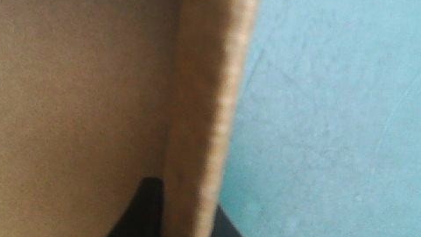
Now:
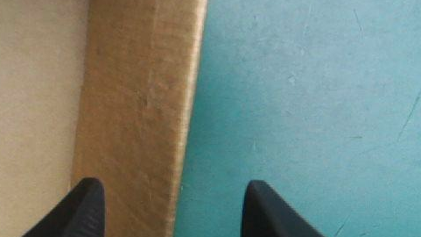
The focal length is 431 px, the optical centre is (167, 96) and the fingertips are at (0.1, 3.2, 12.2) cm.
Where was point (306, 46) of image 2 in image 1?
[378, 164]
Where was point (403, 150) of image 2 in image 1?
out of view
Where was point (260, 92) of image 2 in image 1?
[323, 205]
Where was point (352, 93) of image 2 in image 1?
out of view
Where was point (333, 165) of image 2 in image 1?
out of view
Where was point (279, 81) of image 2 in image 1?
[346, 196]
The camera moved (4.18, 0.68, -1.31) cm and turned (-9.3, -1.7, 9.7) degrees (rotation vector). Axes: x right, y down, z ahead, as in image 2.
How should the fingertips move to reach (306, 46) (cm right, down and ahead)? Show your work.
Match in image 1: (378, 164)
Lens distortion: small
Without the rotation = (378, 164) rotated by (9.3, 1.7, -9.7) degrees = (395, 56)
Disparity in x = 395 - 306 = 89 px
Pixels from centre = 395 - 167 = 228 px
Depth = (focal length * move right - pixels from centre * move ahead) / disparity = (431 * 4.18 - 228 * (-1.31)) / 89 = (1801.58 - (-298.68)) / 89 = 2100.26 / 89 = 23.6 cm
Right of the camera = (x - centre x) * depth / focal length = (306 - 167) * 23.6 / 431 = 7.6 cm
Down from the camera = (y - centre y) * depth / focal length = (46 - 96) * 23.6 / 431 = -2.7 cm
From the fingertips = (right, down, depth) - fingertips = (7.6, -2.7, 23.6) - (0.1, 3.2, 12.2) = (7.5, -5.9, 11.4) cm
Between the fingers? no
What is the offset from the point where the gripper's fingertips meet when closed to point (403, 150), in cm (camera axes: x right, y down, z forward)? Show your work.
Match in image 1: out of view, so can't triangulate
Depth by eye: about 24.2 cm
Right of the camera: about 13.0 cm
Down from the camera: about 3.0 cm
From the fingertips = (right, down, depth) - fingertips = (13.0, 3.0, 24.2) - (0.1, 3.2, 12.2) = (12.9, -0.2, 12.0) cm
Between the fingers? no
